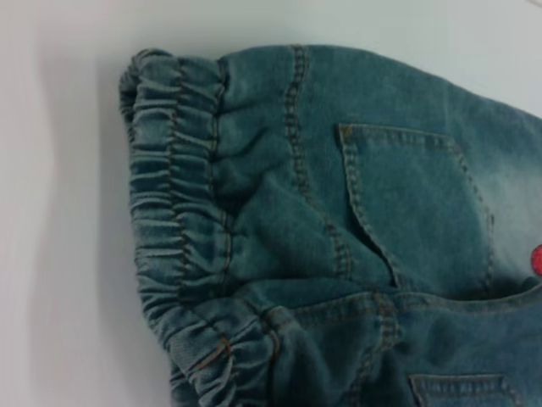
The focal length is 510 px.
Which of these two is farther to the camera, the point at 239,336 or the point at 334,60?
the point at 334,60

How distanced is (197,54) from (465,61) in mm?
250

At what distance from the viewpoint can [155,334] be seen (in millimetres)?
215

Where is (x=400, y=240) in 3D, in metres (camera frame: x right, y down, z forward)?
(0.078, 0.020, 0.299)

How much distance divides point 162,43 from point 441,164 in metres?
0.188

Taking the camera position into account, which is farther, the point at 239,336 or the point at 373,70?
the point at 373,70

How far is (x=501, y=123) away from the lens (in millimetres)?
378

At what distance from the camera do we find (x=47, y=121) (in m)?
0.216

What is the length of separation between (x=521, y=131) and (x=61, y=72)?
32.1cm

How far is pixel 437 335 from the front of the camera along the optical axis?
10.53 inches

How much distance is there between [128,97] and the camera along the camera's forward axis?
0.240 metres

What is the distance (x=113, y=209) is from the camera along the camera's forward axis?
22.4 centimetres

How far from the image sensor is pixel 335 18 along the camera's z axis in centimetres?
33.9

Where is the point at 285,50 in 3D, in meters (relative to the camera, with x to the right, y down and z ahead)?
(0.011, -0.086, 0.288)

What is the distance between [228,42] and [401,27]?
6.28 inches

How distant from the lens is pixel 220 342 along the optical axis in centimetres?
21.0

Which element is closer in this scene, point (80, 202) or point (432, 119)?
point (80, 202)

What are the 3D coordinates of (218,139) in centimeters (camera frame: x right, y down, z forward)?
(-2.3, -3.3, 25.4)

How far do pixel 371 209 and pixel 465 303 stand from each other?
0.072 meters

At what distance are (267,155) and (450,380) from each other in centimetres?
15.0

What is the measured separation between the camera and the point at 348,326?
245mm
